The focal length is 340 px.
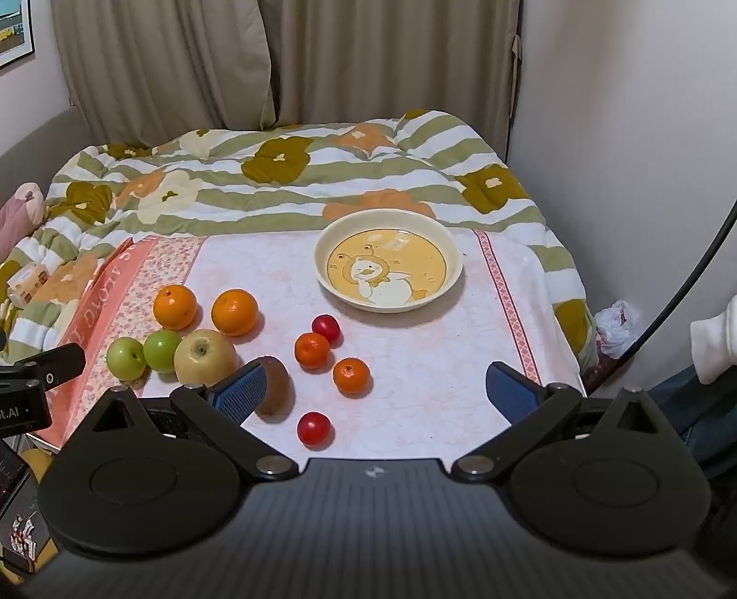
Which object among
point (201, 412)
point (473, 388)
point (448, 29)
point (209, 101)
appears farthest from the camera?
point (209, 101)

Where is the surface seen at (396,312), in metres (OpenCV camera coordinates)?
(0.027, 0.030, 0.389)

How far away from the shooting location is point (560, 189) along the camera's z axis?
103.3cm

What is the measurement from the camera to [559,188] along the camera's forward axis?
1.03 m

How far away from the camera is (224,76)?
1.09 m

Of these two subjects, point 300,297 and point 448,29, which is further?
point 448,29

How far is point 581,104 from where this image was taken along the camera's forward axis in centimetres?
81.2

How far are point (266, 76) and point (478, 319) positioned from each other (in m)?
1.18

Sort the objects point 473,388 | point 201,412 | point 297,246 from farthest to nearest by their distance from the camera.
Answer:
point 297,246
point 473,388
point 201,412

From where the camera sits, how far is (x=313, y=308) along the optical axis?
1.387ft

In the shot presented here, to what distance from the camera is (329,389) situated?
13.59 inches

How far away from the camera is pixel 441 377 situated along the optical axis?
355mm

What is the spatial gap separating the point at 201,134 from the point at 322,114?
1.767 feet

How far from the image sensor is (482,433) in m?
0.31

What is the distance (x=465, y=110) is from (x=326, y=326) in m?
1.36

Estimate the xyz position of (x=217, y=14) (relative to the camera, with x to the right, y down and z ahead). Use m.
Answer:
(-0.593, -1.035, 0.899)

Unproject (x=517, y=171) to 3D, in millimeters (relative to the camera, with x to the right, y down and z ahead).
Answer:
(639, -505, 1366)

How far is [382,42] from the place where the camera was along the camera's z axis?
1129 mm

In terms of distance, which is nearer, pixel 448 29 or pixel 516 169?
pixel 448 29

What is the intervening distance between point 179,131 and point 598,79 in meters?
1.68

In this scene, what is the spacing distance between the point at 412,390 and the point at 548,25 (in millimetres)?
1292

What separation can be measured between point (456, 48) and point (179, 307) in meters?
1.40

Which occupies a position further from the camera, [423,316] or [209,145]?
[209,145]
